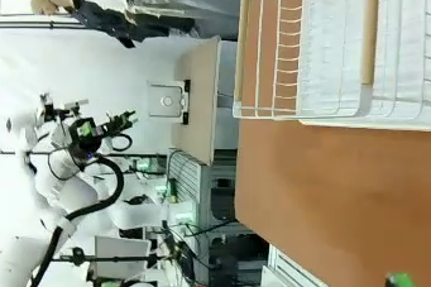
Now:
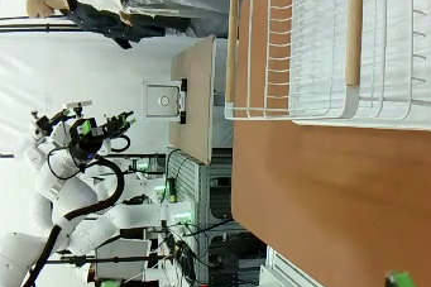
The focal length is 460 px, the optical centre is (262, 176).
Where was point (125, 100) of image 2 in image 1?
[127, 100]
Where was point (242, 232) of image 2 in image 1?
[241, 234]
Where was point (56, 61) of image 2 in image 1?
[59, 59]
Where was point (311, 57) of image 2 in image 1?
[320, 58]
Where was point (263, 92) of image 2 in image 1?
[271, 92]
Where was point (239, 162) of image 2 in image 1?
[244, 162]
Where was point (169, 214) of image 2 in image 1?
[171, 214]
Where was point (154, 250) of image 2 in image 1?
[154, 251]
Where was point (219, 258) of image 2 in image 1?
[218, 260]
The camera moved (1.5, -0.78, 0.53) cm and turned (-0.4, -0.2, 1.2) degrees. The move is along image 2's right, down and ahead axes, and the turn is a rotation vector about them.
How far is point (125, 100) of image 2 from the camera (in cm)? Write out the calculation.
In image 1: (127, 100)
Lens distortion: too large to triangulate
Estimated depth ~ 330.8 cm
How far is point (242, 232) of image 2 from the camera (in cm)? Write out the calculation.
In image 1: (241, 234)
Lens distortion: small
Without the rotation = (241, 234) rotated by (0.4, 0.2, -1.2) degrees = (244, 231)
Parallax in x = 244 - 242 = 2 px, too small to triangulate
Estimated depth ~ 233.9 cm
